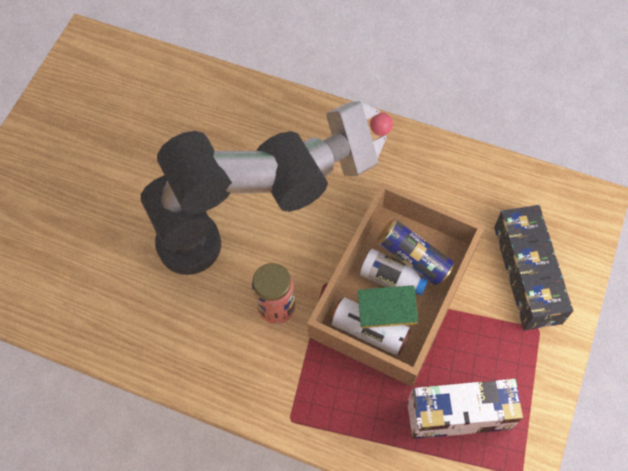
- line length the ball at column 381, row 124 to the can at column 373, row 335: 0.4 m
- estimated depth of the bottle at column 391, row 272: 1.4 m
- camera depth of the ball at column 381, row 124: 1.4 m
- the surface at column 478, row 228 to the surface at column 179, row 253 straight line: 0.5 m
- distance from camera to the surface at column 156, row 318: 1.4 m
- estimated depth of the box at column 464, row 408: 1.2 m
